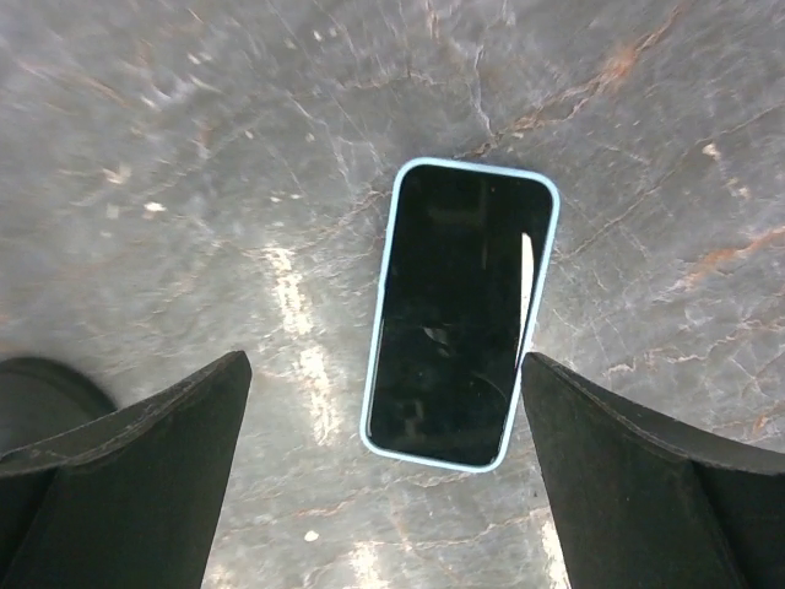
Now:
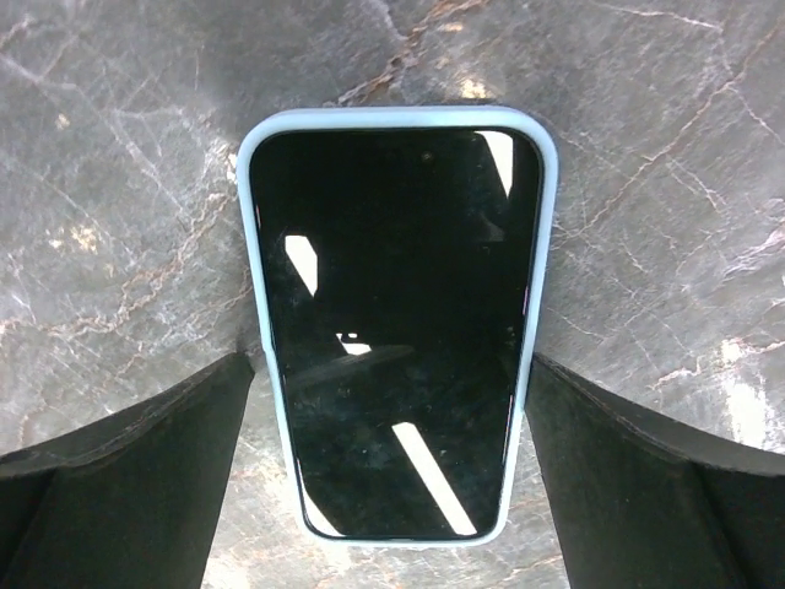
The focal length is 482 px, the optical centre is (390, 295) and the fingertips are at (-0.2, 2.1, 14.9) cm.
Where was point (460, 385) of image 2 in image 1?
[489, 334]
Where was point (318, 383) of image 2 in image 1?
[403, 319]
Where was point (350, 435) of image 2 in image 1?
[413, 358]
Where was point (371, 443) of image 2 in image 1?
[426, 367]
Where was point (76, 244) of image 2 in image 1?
[287, 202]
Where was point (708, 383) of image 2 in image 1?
[641, 379]
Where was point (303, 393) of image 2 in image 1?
[393, 323]
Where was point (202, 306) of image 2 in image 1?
[342, 255]
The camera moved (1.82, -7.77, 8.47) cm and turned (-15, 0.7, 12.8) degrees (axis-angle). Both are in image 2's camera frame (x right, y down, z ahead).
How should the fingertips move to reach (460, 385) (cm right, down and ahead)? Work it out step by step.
In image 1: (489, 334)
Lens distortion: small
Corrected for the turn = (489, 334) rotated by (15, -0.7, -12.8) degrees = (477, 185)
Parallax in y = 185 - 385 = -200 px
Pixels from centre = 185 - 295 = -110 px
Depth = (focal length * move down - pixels from centre * move ahead) / parallax = (482 * (-7.77) - (-110) * 8.47) / (-200) = (-3745.14 - (-931.7)) / (-200) = -2813.44 / (-200) = 14.1 cm
Right of the camera = (x - centre x) * depth / focal length = (460 - 390) * 14.1 / 482 = 2.0 cm
Down from the camera = (y - centre y) * depth / focal length = (385 - 295) * 14.1 / 482 = 2.6 cm
Offset = (right, down, depth) - fingertips = (2.0, 2.6, 14.1) - (-0.2, 2.1, 14.9) = (2.2, 0.5, -0.8) cm
Would the fingertips close on that exact spot? maybe
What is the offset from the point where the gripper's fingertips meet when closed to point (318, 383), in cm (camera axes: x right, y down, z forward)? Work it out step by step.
In image 1: (403, 319)
Lens distortion: small
Corrected for the turn = (403, 319) rotated by (15, -0.7, -12.8) degrees = (388, 189)
Parallax in y = 189 - 383 = -194 px
Pixels from centre = 189 - 295 = -106 px
Depth = (focal length * move down - pixels from centre * move ahead) / parallax = (482 * (-7.77) - (-106) * 8.47) / (-194) = (-3745.14 - (-897.82)) / (-194) = -2847.32 / (-194) = 14.7 cm
Right of the camera = (x - centre x) * depth / focal length = (318 - 390) * 14.7 / 482 = -2.2 cm
Down from the camera = (y - centre y) * depth / focal length = (383 - 295) * 14.7 / 482 = 2.7 cm
Offset = (right, down, depth) - fingertips = (-2.2, 2.7, 14.7) - (-0.2, 2.1, 14.9) = (-2.0, 0.6, -0.2) cm
Would the fingertips close on that exact spot? maybe
